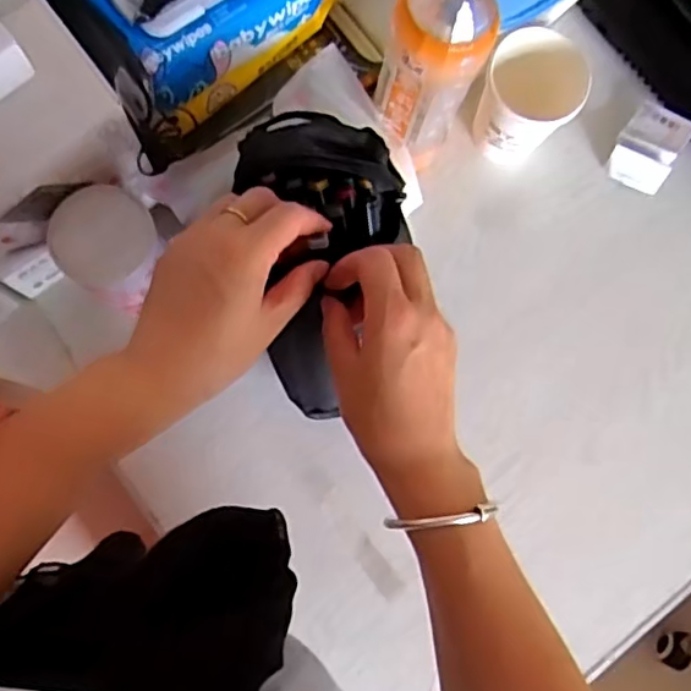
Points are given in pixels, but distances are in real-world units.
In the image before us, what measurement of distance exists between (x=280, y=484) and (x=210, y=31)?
0.314 m

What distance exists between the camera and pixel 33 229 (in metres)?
0.458

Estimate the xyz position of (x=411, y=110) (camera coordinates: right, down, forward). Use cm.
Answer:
(4.4, -15.8, 47.7)

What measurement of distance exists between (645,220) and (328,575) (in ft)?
1.231

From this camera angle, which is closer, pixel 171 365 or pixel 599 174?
pixel 171 365

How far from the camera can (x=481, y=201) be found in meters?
0.578

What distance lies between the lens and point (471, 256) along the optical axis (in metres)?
0.575

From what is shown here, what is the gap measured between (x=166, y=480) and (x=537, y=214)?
0.361 m

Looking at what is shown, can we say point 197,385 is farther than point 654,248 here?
No

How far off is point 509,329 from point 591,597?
21.0 cm

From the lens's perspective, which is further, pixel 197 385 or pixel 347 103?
pixel 347 103

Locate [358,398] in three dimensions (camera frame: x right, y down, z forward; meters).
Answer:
(0.007, 0.028, 0.378)

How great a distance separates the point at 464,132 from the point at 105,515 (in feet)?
1.336

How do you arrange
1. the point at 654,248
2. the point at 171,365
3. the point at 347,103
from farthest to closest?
the point at 654,248 > the point at 347,103 > the point at 171,365

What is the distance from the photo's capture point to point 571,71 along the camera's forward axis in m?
0.495

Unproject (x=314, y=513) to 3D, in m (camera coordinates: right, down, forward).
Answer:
(-0.023, 0.124, 0.523)

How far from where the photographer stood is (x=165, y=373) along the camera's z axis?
0.346 m

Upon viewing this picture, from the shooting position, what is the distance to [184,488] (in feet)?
1.732

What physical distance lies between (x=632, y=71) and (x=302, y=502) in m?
0.438

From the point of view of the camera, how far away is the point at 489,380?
1.827 feet

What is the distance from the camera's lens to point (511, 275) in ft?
1.893

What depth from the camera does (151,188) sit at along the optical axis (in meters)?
0.477

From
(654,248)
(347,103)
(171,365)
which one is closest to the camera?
(171,365)
